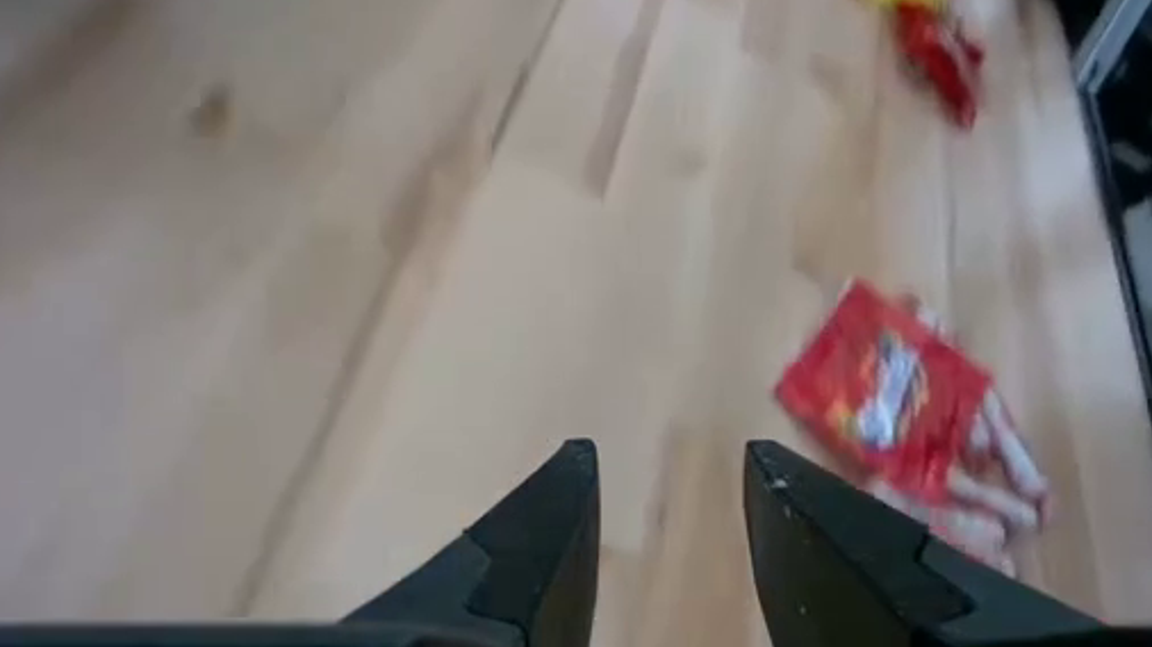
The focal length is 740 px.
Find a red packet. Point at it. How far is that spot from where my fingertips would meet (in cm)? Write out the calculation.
Where the fingertips would meet: at (675, 470), depth ≈ 11.0 cm
Red packet: at (882, 388), depth ≈ 28.8 cm
Ahead = object depth - fingertip depth = 28.8 - 11.0 = 17.8 cm
Right of the fingertips ≈ 9.7 cm
Down from the fingertips ≈ -0.1 cm
Total distance = sqrt(ahead^2 + right^2 + down^2) = sqrt(17.8^2 + 9.7^2 + (-0.1)^2) = 20.3 cm
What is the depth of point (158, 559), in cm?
17.1
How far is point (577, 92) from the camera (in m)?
0.30
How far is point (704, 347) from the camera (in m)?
0.27
